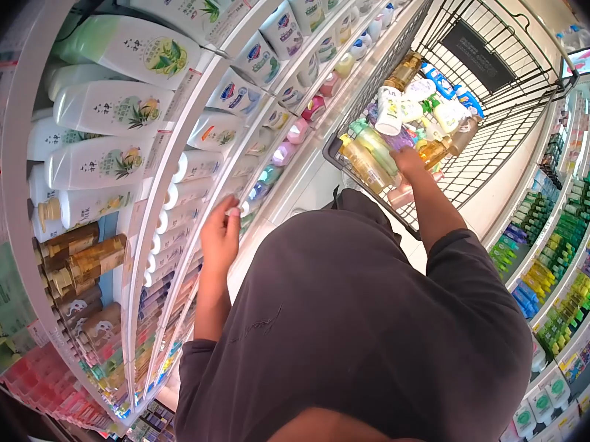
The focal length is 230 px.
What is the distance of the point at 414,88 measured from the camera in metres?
0.644

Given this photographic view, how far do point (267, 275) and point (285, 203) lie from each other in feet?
3.556

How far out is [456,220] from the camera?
0.298 metres

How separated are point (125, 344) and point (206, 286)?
0.621 metres

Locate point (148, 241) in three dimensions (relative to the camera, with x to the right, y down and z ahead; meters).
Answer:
(-0.326, 0.045, 0.427)

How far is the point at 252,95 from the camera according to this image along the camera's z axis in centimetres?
51.2

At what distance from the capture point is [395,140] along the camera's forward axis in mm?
675

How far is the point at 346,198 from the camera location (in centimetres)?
58.7

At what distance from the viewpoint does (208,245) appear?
1.243ft

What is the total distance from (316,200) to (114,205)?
122.3cm

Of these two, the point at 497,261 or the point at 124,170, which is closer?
the point at 124,170

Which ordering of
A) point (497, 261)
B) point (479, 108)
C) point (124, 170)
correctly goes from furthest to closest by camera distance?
point (497, 261) → point (479, 108) → point (124, 170)

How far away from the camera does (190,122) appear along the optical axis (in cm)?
33.5

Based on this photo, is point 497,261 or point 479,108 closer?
point 479,108

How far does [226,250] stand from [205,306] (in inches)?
4.56

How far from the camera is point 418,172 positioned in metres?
0.435

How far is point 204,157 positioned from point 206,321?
0.400 m

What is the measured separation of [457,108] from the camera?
64.5 centimetres

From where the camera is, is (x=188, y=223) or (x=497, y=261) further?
(x=497, y=261)

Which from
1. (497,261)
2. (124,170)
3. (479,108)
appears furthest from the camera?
(497,261)

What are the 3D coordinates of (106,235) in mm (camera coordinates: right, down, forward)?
(-446, 35, 395)

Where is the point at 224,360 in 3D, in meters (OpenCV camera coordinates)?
(-0.089, 0.176, 0.237)

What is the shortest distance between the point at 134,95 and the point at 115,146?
3.21 inches
